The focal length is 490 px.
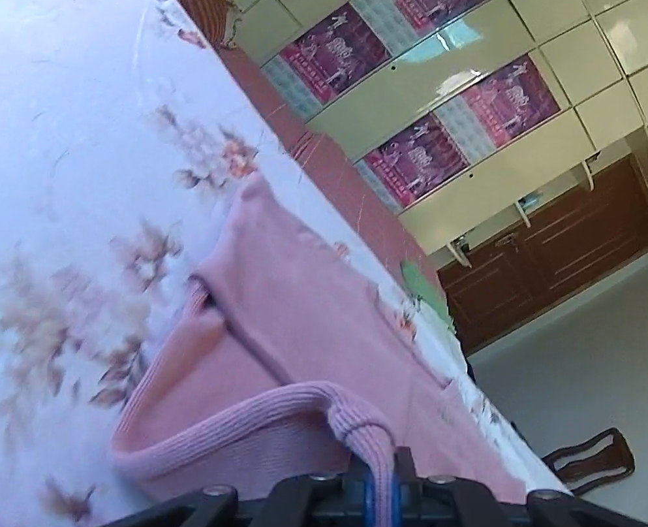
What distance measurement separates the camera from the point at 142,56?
1.385ft

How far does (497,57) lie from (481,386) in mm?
2534

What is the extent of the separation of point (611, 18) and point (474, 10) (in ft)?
2.62

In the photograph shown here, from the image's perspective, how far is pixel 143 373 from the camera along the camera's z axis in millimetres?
237

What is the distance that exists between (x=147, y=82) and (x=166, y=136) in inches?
2.70

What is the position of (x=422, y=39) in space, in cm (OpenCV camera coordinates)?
(48.0, -120.9, 237.5)

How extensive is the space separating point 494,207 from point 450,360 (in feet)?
7.62

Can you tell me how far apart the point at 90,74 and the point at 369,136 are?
94.92 inches

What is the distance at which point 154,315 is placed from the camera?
0.27 metres

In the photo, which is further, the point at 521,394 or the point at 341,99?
the point at 521,394

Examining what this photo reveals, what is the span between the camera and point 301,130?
6.569 feet

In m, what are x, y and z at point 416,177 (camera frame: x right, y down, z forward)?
(0.518, -0.498, 2.746)

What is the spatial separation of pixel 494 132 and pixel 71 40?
258.8cm

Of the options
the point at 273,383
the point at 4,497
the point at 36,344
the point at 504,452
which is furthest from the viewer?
the point at 504,452

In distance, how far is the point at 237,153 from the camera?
49.5 cm

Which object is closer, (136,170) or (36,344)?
(36,344)

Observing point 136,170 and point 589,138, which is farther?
point 589,138

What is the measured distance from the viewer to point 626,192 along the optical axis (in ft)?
10.10

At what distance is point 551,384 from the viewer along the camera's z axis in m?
3.17

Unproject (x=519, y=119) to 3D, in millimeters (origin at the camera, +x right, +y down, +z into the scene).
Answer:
(1068, -850, 2526)

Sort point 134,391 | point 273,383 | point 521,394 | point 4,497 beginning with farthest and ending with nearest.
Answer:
point 521,394, point 273,383, point 134,391, point 4,497

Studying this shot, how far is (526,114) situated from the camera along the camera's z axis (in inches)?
98.79

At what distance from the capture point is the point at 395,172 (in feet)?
8.97
